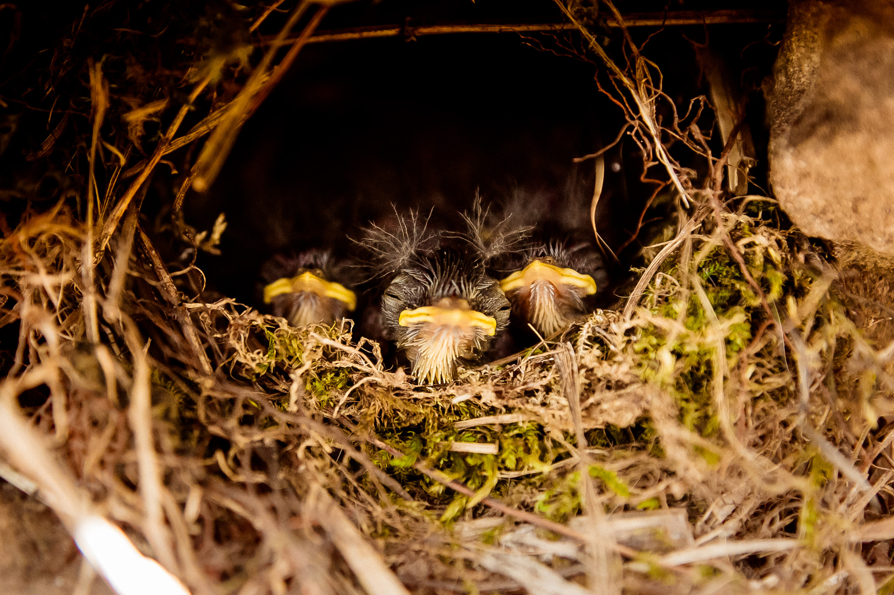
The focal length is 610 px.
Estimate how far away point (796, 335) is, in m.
0.068
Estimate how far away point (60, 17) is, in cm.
7.5
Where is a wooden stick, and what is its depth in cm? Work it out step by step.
Position in the image: (551, 28)
Opposite edges: (283, 42), (783, 13)
Size in pixels = sqrt((783 - 283)**2 + (42 - 13)**2) = 501 px
True size ~ 7.0 cm
Distance from the camera = focal length * true size / size in pixels = 610 * 7.0 / 501 = 8.5 cm
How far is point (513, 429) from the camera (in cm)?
7.5
